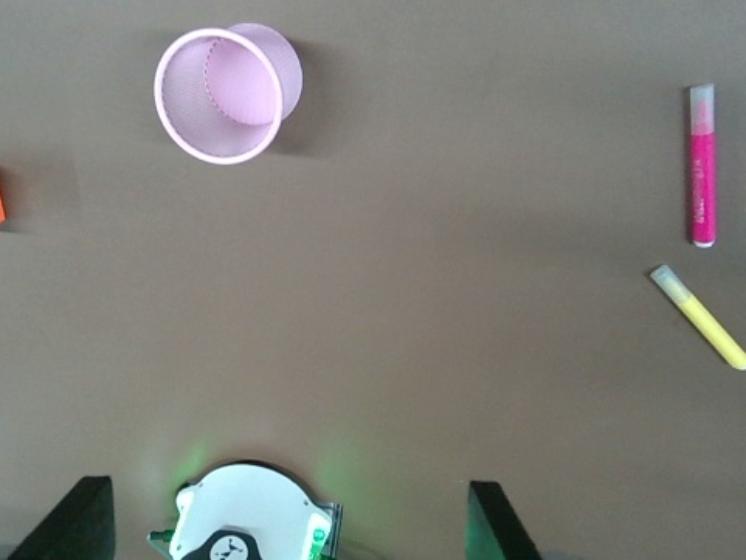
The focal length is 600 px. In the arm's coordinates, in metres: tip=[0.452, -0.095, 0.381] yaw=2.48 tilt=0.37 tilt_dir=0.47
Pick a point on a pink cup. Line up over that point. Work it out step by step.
Pink cup: at (224, 95)
Spot straight below the gripper: (388, 178)
Gap right in the picture: about -0.136 m
Gap up in the picture: about 0.069 m
Picture right, in the arm's axes = (cos(yaw), sin(yaw)) = (cos(2.48), sin(2.48)) = (-0.789, 0.614)
Picture up, in the arm's axes = (-sin(yaw), cos(yaw)) = (-0.614, -0.789)
Move = gap right * picture right + gap up * picture up = -0.136 * (-0.789, 0.614) + 0.069 * (-0.614, -0.789) = (0.065, -0.138) m
New position = tip + move = (0.452, -0.095) + (0.065, -0.138) = (0.517, -0.233) m
Distance to move = sqrt(0.065^2 + (-0.138)^2) = 0.153 m
Already lined up (within 0.02 m)? 0.153 >= 0.02, so no
